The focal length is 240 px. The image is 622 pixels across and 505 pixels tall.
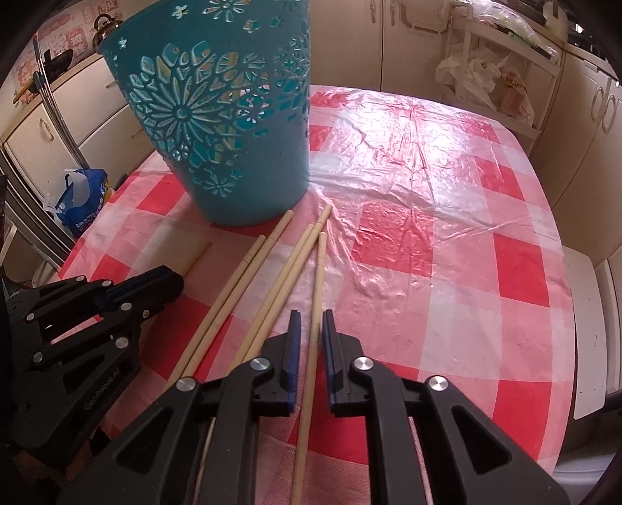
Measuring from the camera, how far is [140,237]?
0.577 ft

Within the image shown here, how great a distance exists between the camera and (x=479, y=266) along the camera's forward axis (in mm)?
137

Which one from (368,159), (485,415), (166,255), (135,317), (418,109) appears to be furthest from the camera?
(418,109)

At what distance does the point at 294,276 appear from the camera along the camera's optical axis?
146 millimetres

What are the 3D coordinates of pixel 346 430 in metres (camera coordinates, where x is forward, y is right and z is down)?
(0.096, 0.017, 0.085)

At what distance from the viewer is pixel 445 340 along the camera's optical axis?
11.5 centimetres

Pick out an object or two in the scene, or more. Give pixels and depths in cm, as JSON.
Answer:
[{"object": "teal perforated plastic basket", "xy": [233, 155], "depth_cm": 11.4}, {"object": "pale round chopstick", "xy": [317, 291], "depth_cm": 14.0}]

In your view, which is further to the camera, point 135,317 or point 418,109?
point 418,109

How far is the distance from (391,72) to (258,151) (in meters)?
0.969

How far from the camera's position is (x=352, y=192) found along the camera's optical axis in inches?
7.15

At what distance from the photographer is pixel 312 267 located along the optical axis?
149 mm

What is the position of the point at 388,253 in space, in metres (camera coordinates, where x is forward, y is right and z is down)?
(0.150, 0.049, -0.004)

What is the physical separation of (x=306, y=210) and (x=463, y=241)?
119 mm

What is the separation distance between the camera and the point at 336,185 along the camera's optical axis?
18.6 centimetres

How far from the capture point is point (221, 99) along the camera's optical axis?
0.083 metres

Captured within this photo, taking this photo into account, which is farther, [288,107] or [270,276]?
[270,276]

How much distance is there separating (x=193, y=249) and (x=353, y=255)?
0.382ft

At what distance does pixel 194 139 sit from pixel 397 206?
0.144 metres
